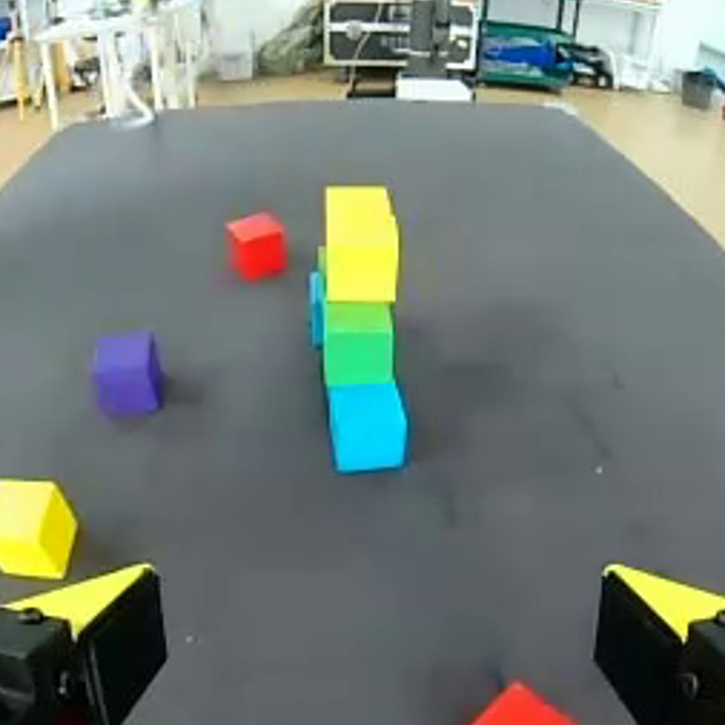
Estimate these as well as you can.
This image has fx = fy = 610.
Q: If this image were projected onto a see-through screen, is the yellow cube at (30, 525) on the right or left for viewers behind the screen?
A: Right.
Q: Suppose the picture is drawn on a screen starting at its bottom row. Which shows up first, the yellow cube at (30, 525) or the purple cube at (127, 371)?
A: The yellow cube.
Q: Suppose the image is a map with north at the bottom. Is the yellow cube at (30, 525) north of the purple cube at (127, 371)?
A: Yes.
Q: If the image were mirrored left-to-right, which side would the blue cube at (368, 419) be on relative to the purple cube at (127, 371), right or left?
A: Left.
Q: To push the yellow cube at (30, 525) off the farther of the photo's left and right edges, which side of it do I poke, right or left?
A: Left.
